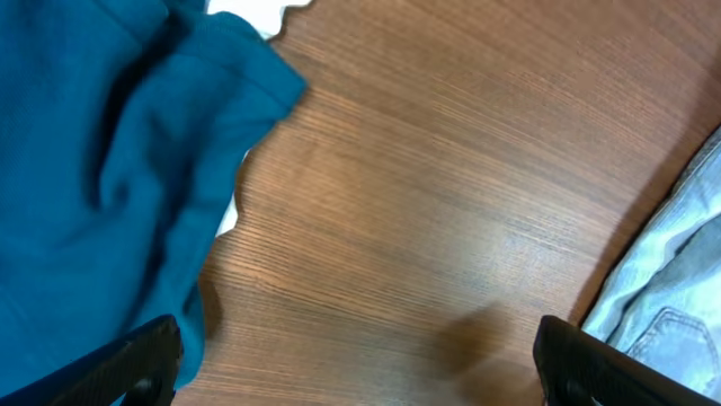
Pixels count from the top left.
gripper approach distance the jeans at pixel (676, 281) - 0.191m
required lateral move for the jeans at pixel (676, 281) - right
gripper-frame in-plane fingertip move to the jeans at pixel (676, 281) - right by 0.283m, then down by 0.133m
